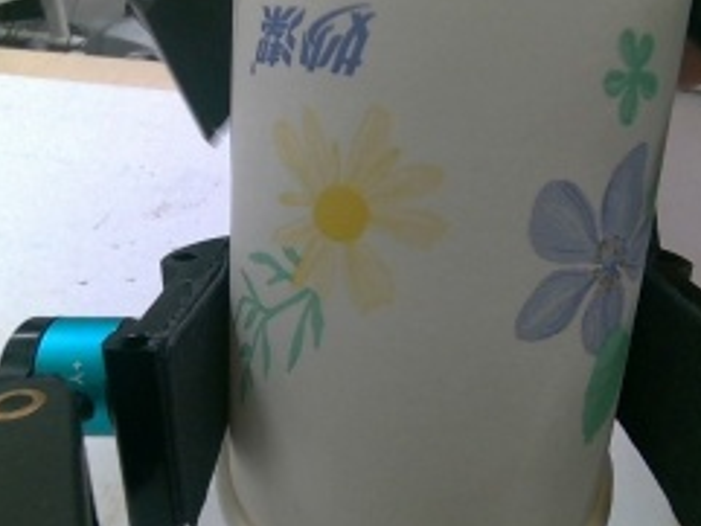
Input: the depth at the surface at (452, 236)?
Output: About 5.9 cm.
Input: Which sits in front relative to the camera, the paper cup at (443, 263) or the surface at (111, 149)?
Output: The paper cup at (443, 263).
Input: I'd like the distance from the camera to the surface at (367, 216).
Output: About 6.0 cm.
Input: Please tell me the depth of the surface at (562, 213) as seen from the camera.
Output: About 6.0 cm.
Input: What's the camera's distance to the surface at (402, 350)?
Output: About 6.2 cm.
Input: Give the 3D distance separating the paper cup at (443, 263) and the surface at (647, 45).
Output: About 2.9 cm.
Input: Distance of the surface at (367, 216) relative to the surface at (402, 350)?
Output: About 1.4 cm.
